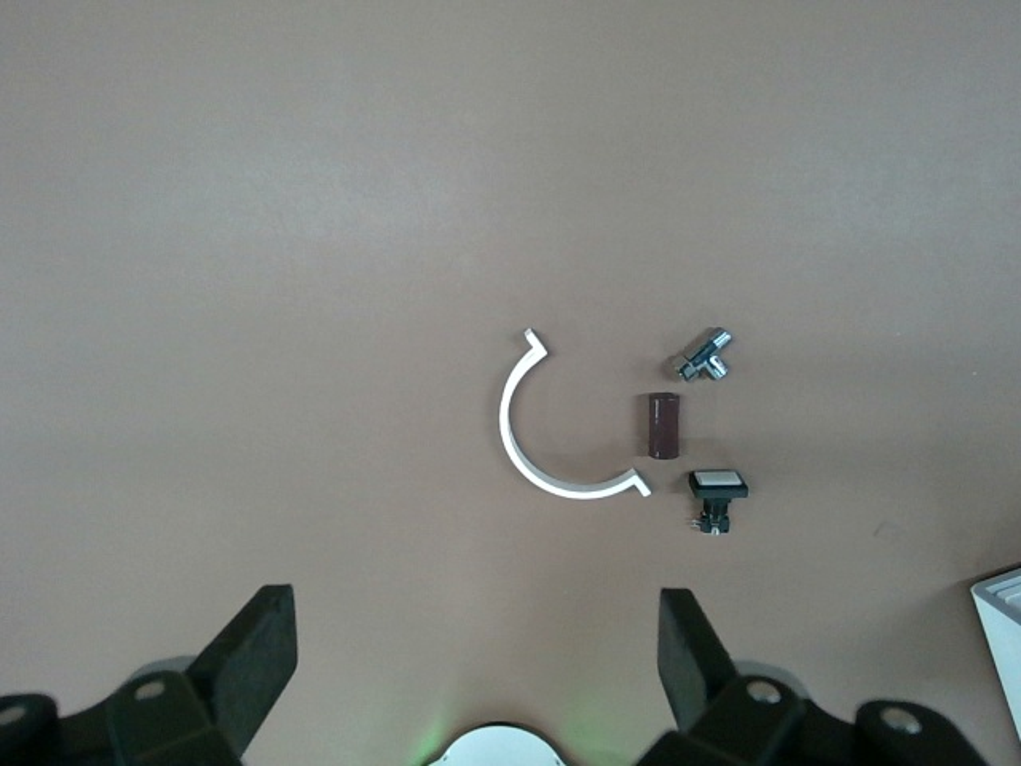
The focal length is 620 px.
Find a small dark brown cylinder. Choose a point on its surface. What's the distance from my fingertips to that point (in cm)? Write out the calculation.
Where the fingertips would meet: pixel (476, 623), depth ≈ 16.4 cm
Small dark brown cylinder: pixel (664, 406), depth ≈ 59.4 cm
Ahead = object depth - fingertip depth = 59.4 - 16.4 = 43.0 cm
Right of the fingertips ≈ 15.3 cm
Down from the fingertips ≈ -4.7 cm
Distance = √(ahead² + right² + down²) = √(43.0² + 15.3² + (-4.7)²) = 45.9 cm
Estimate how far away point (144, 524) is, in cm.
66.4
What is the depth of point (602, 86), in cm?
56.0
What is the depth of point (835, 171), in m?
0.566
